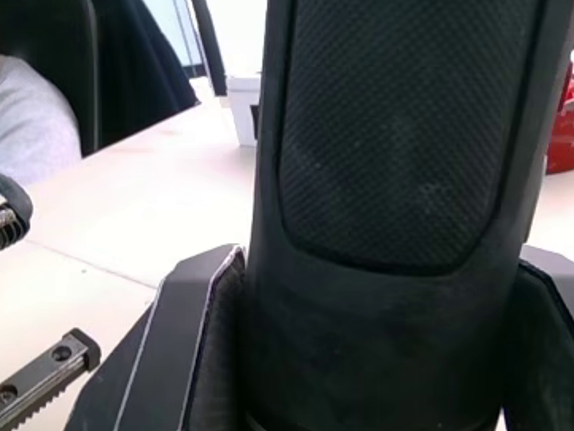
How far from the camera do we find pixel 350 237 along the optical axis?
68mm

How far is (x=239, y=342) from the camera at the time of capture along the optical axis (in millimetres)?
83

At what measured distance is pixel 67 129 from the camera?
94.0 centimetres

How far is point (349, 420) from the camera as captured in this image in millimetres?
74

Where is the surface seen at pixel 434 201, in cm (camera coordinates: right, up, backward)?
(1.6, 0.1, -6.6)

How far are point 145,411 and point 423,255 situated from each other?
3.3 cm

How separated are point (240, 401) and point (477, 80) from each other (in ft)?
0.17

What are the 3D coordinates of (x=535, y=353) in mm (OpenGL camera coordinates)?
(29, -16, -72)

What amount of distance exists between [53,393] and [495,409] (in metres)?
0.13

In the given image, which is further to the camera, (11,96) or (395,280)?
(11,96)

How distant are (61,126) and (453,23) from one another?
3.106 feet

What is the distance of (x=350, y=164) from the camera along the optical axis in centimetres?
6.6

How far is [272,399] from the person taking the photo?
0.257 feet

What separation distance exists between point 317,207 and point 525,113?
2.4 centimetres

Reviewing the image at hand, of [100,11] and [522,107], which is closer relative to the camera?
[522,107]

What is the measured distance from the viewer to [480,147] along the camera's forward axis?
65 millimetres

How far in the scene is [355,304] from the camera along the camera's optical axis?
70 mm

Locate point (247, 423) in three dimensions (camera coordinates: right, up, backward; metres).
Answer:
(-0.005, -0.028, -0.084)

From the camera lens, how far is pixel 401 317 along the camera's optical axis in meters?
0.07

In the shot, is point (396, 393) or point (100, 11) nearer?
point (396, 393)
